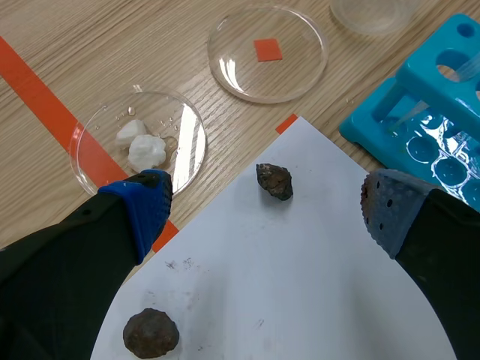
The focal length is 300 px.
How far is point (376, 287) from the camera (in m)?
0.177
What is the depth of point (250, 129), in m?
0.211
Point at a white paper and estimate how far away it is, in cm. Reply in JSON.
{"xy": [300, 301], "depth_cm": 17.5}
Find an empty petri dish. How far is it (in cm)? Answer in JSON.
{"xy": [268, 52], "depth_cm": 23.1}
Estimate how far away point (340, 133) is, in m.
0.210
